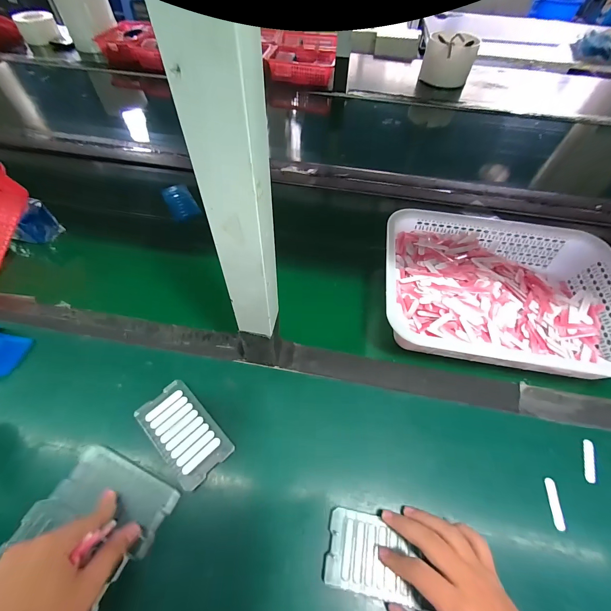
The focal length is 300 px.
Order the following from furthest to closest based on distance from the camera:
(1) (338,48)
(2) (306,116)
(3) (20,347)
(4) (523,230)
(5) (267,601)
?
(2) (306,116) > (1) (338,48) > (4) (523,230) > (3) (20,347) > (5) (267,601)

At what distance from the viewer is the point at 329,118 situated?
1049 mm

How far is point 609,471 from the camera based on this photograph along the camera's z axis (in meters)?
0.378

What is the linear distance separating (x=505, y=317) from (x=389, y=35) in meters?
1.343

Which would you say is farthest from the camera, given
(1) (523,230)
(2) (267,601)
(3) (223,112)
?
(1) (523,230)

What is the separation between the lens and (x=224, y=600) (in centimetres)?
30.5

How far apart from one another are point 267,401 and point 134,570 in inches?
8.65

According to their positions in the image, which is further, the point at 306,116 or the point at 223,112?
the point at 306,116

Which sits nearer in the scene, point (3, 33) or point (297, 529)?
point (297, 529)

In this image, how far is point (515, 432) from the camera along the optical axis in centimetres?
39.9

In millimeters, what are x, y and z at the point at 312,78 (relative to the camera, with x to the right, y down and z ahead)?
(21, -741, 983)

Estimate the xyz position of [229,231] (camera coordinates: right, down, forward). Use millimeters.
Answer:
(-59, -58, 234)

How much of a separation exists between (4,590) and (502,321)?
58.0cm

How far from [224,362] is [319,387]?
0.148 m

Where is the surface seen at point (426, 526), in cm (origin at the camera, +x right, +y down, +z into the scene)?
(12.5, 22.8, 31.1)

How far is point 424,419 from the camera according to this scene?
411mm

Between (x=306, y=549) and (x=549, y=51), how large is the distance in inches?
84.73

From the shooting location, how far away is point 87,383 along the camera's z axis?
1.374 ft

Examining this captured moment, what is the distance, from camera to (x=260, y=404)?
43.2cm

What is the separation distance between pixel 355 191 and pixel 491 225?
1.005 ft

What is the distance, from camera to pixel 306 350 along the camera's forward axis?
45.5 centimetres
